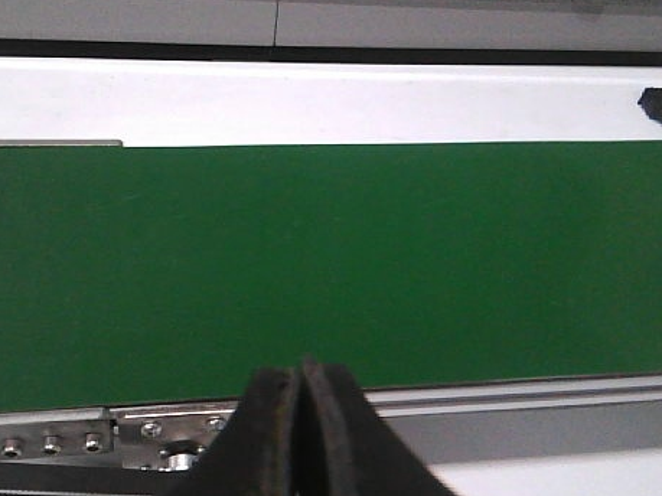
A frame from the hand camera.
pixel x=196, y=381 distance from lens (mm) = 275
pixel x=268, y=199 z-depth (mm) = 348
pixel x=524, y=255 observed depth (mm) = 342
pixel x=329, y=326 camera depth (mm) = 301
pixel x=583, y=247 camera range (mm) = 350
